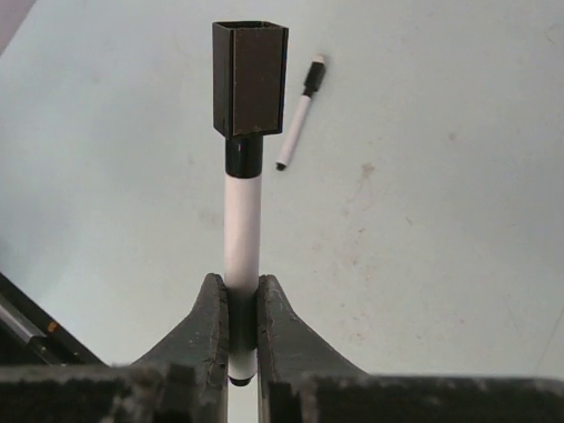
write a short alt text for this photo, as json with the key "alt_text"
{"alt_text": "a gripper holding a white and black marker above a pale surface with a similar marker lying on it"}
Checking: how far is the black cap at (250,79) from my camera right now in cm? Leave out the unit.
10.3
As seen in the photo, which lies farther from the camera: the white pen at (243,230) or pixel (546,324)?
pixel (546,324)
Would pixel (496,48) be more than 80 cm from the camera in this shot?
no
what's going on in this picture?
a dark gripper is holding a white marker with a black boxy end over a pale surface, where another white and black marker is lying.
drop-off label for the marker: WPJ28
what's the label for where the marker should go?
the marker should go to WPJ28.
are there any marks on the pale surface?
yes, it has some faint brownish smudges and specks.
